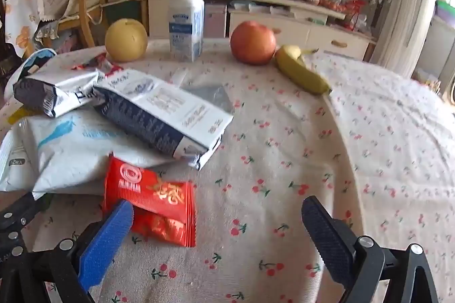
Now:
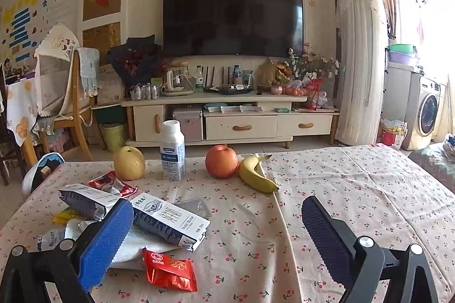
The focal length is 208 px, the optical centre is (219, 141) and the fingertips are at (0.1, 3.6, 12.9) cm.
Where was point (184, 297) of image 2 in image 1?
[172, 255]
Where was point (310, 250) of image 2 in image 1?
[373, 193]
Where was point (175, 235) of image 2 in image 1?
[169, 137]
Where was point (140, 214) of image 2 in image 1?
[113, 99]
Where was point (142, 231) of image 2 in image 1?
[116, 130]
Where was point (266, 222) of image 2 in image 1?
[315, 135]
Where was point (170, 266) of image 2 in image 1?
[153, 196]
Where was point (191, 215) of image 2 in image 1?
[202, 103]
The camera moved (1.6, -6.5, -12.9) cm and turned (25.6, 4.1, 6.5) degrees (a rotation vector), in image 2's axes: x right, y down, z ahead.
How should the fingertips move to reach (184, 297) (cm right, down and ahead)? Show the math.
Match in image 1: (172, 255)
Lens distortion: too large to triangulate
Estimated depth ≈ 20.9 cm
Right of the camera ≈ -4.5 cm
Down from the camera ≈ 20.0 cm
Offset = (right, down, depth) - fingertips = (-4.5, 20.0, 20.9) - (0.1, 3.6, 12.9) = (-4.6, 16.4, 8.0) cm
Is that point where the fingertips would close? no
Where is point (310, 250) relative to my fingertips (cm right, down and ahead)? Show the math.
Match in image 1: (373, 193)
Lens distortion: too large to triangulate
Estimated depth ≈ 27.2 cm
Right of the camera ≈ 14.3 cm
Down from the camera ≈ 17.1 cm
Offset = (right, down, depth) - fingertips = (14.3, 17.1, 27.2) - (0.1, 3.6, 12.9) = (14.2, 13.5, 14.3) cm
Is that point where the fingertips would close? no
